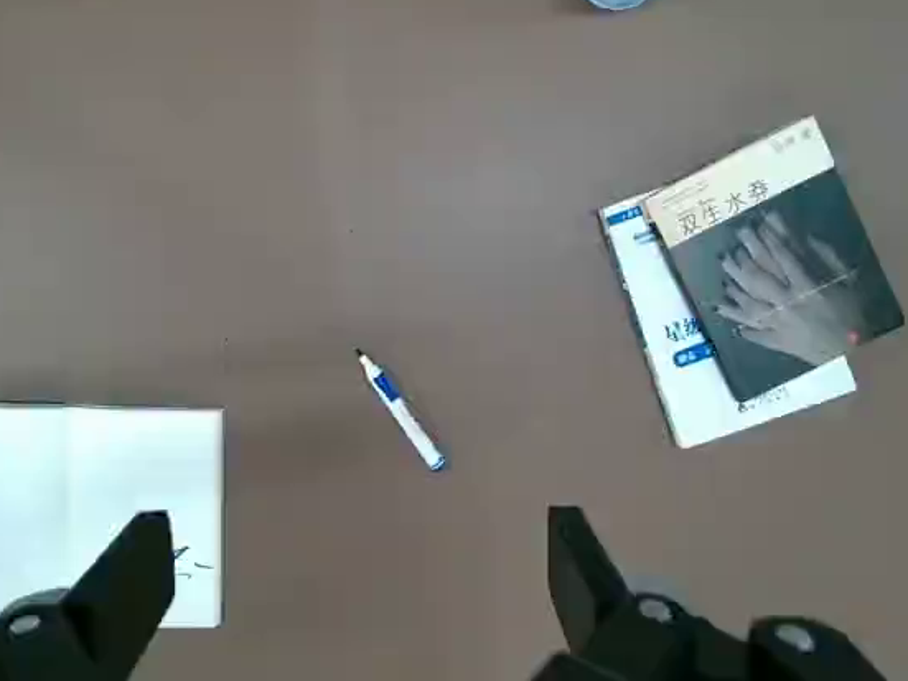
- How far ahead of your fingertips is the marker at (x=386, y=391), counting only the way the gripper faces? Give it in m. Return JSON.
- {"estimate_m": 0.433}
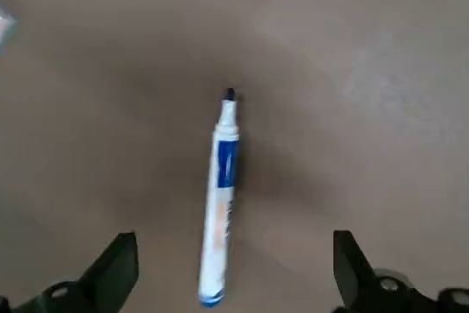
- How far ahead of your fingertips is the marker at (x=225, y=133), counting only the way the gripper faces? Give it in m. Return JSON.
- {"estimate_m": 0.043}
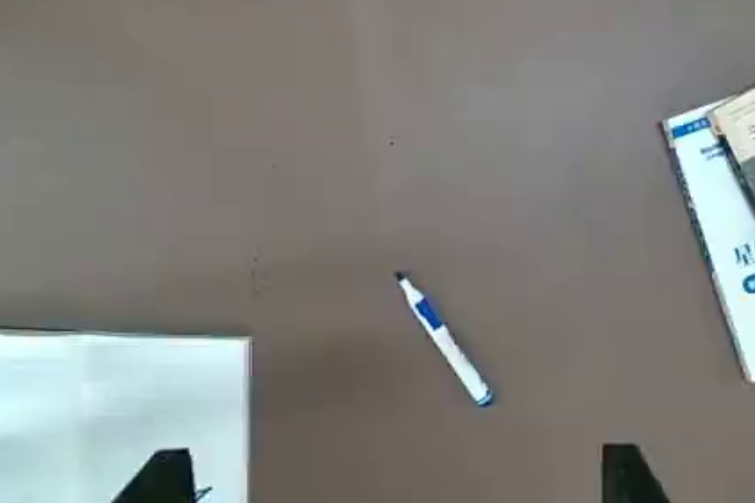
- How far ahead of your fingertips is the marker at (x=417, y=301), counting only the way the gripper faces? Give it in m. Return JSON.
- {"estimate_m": 0.429}
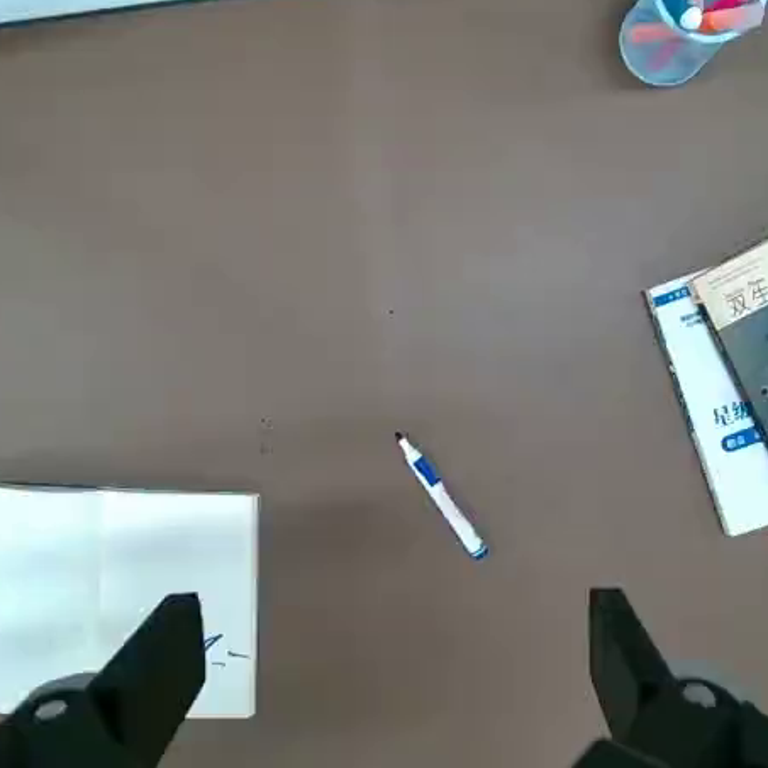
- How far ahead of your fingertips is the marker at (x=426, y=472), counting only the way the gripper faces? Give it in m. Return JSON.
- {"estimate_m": 0.433}
